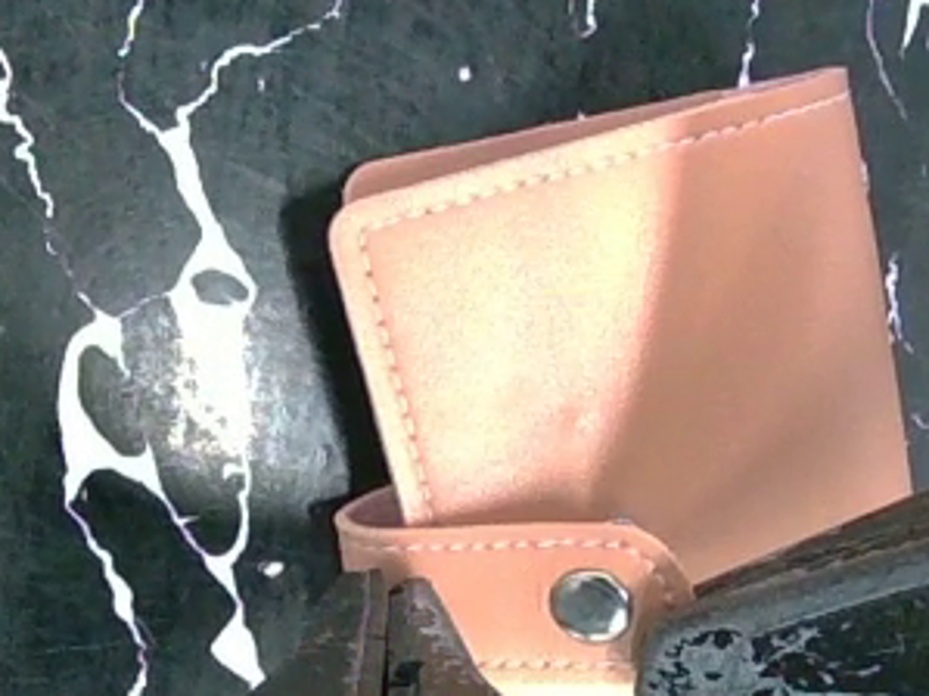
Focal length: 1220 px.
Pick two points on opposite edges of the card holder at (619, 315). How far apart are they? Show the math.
Physical size ~ 8.2 cm
Opposite edges: (338, 514), (904, 428)
Size in the image = sqrt((904 - 338)**2 + (514 - 428)**2) = 572 px
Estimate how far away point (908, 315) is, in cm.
19.2
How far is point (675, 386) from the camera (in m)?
0.15
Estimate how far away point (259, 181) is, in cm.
15.4
